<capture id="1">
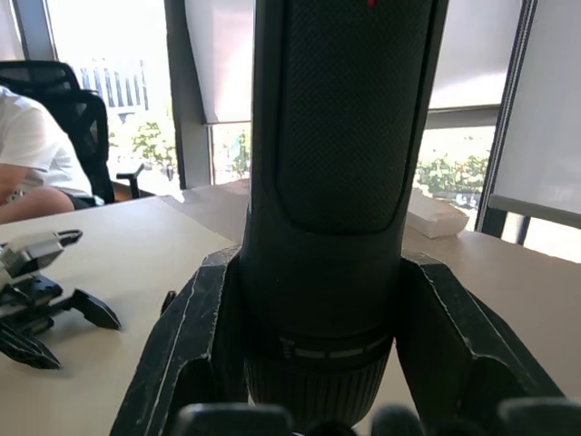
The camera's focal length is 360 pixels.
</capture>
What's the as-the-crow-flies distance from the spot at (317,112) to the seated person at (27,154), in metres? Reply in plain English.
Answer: Straight-line distance, the spot at (317,112) to the seated person at (27,154): 1.348 m.
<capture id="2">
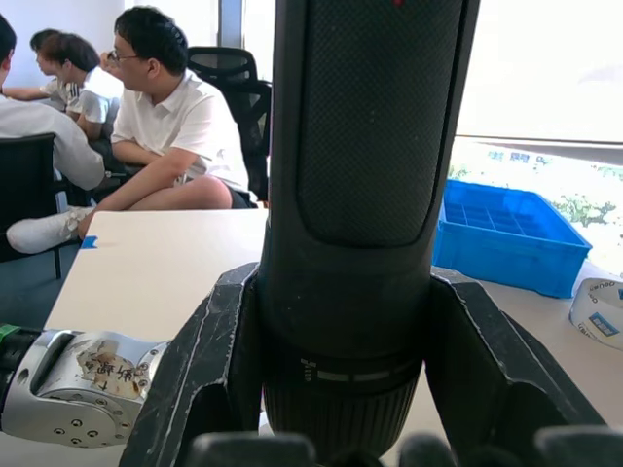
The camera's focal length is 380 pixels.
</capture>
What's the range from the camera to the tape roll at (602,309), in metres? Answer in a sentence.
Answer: From the viewpoint of this photo, the tape roll at (602,309) is 0.413 m away.
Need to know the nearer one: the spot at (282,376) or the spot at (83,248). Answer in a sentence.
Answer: Out of the spot at (282,376) and the spot at (83,248), closest to the camera is the spot at (282,376).
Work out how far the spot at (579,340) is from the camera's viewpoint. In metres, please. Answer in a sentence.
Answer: The depth of the spot at (579,340) is 0.430 m.
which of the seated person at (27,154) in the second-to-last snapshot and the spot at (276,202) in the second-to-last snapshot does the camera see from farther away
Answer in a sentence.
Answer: As for the seated person at (27,154) in the second-to-last snapshot and the spot at (276,202) in the second-to-last snapshot, the farther away is the seated person at (27,154) in the second-to-last snapshot.
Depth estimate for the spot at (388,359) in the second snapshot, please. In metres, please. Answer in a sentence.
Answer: From where the picture was taken, the spot at (388,359) in the second snapshot is about 0.076 m away.
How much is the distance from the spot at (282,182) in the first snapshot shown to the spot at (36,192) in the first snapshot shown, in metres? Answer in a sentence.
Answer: distance from the spot at (282,182) in the first snapshot shown to the spot at (36,192) in the first snapshot shown is roughly 1.249 m
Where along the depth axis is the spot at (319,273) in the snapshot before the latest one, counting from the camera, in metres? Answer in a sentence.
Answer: From where the picture was taken, the spot at (319,273) in the snapshot before the latest one is about 0.069 m away.
